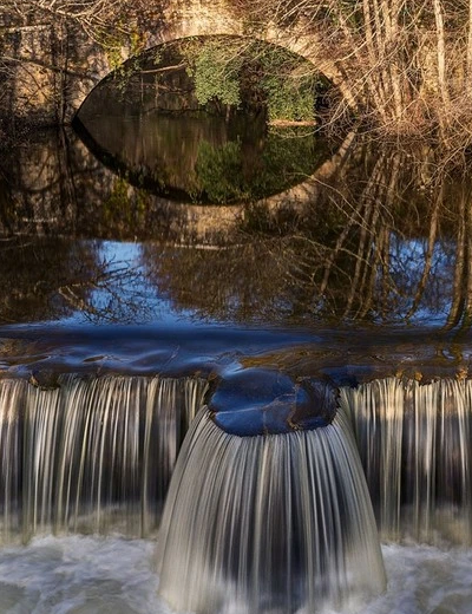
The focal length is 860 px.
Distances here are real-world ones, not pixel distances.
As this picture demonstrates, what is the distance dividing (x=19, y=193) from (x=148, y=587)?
25.0 ft

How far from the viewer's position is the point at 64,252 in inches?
324

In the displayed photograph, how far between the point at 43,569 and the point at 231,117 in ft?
54.4

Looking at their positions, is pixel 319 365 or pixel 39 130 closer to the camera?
pixel 319 365

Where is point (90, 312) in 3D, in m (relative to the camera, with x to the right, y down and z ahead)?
(-1.08, 0.04, 6.33)

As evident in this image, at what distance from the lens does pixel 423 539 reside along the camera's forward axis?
4.88 meters

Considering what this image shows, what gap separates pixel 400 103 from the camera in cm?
1317

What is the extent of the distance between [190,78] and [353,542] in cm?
1864

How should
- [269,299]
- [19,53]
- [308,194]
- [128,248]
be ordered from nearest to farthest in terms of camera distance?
[269,299] → [128,248] → [308,194] → [19,53]

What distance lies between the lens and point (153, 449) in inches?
191

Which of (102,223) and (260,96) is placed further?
(260,96)

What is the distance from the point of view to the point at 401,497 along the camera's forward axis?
16.1 ft

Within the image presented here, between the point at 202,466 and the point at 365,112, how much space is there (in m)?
11.2

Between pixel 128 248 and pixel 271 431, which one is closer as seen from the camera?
pixel 271 431

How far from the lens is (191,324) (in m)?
6.07

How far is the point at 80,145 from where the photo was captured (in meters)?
15.6

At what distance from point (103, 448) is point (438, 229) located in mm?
4981

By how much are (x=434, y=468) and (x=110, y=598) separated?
1920 millimetres

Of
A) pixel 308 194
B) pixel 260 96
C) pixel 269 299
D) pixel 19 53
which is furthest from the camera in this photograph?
pixel 260 96

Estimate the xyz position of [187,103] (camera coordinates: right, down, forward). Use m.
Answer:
(-1.25, -5.21, 21.92)

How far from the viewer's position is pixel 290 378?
4.85 meters

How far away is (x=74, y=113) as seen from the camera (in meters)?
17.7

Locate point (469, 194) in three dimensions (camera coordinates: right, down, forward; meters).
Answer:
(2.78, -1.35, 10.26)
